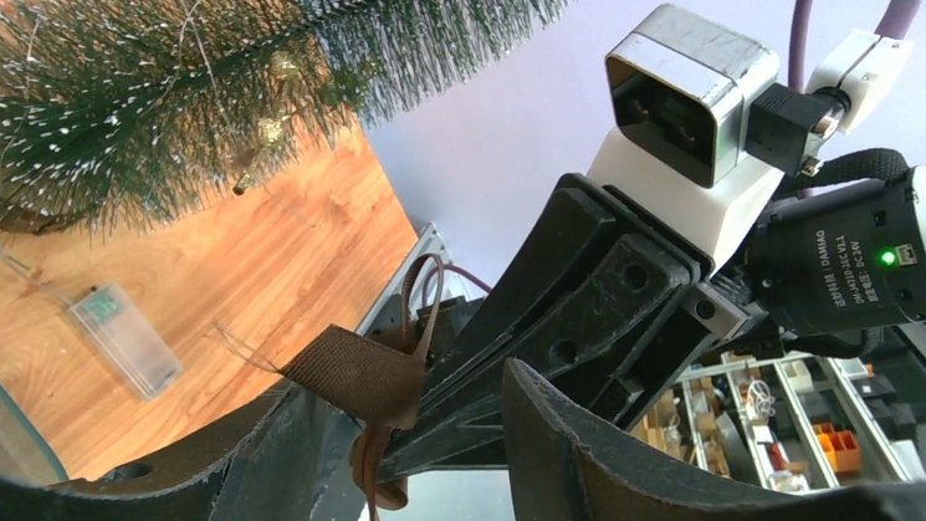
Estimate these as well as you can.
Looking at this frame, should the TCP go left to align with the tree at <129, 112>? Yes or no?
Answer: yes
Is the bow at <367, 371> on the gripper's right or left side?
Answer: left
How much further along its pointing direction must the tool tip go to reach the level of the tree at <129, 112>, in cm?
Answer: about 12.6cm
